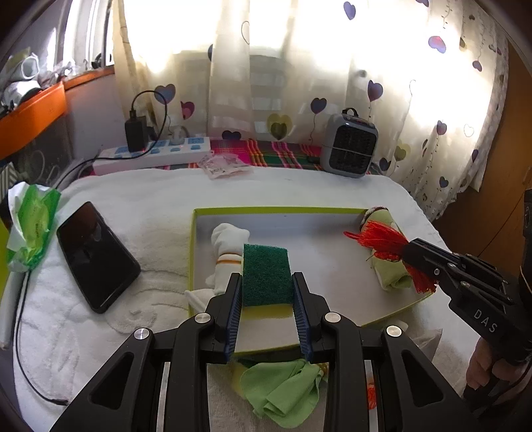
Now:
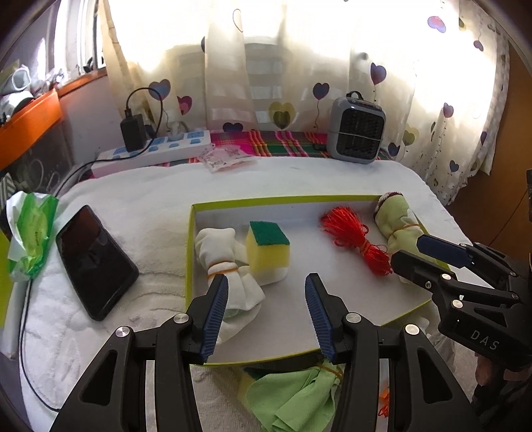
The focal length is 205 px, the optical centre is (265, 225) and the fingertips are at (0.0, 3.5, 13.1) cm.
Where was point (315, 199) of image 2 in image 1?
[306, 210]
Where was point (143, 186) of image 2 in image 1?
[145, 187]
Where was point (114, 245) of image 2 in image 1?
[117, 242]
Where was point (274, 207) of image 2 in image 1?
[269, 215]
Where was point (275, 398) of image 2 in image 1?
[266, 384]
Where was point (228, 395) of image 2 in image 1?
[222, 385]
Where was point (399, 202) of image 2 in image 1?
[384, 216]
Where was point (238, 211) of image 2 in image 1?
[236, 218]
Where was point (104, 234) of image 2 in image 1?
[103, 230]
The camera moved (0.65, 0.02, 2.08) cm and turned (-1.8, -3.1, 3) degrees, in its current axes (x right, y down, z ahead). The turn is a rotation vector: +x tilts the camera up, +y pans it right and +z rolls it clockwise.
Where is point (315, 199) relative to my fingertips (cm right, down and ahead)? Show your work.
Match in image 1: (306, 210)
Lens distortion: small
Without the rotation = (306, 210) rotated by (1.8, 3.1, -3) degrees = (317, 201)
Parallax in x = 317 - 315 = 2 px, too small to triangulate
Depth ≈ 22.4 cm
Right of the camera ≈ 5.6 cm
Down from the camera ≈ -3.0 cm
Offset = (right, down, depth) - fingertips = (5.6, -3.0, 22.4) - (0.0, 3.5, 13.1) = (5.6, -6.5, 9.3) cm
Would the fingertips close on that exact spot? no
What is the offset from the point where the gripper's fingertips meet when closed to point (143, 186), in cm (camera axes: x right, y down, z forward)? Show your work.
Match in image 1: (145, 187)
Lens distortion: large, but it has little effect on this depth
Without the rotation = (145, 187) rotated by (1.8, 3.1, -3) degrees = (157, 187)
Parallax in x = 157 - 143 = 14 px
Pixels from centre = 157 - 265 = -108 px
Depth = (focal length * move right - pixels from centre * move ahead) / parallax = (205 * 0.65 - (-108) * 2.08) / 14 = (133.25 - (-224.64)) / 14 = 357.89 / 14 = 25.6 cm
Right of the camera ≈ -17.7 cm
Down from the camera ≈ -5.7 cm
Offset = (right, down, depth) - fingertips = (-17.7, -5.7, 25.6) - (0.0, 3.5, 13.1) = (-17.7, -9.2, 12.5) cm
Would the fingertips close on that exact spot? no
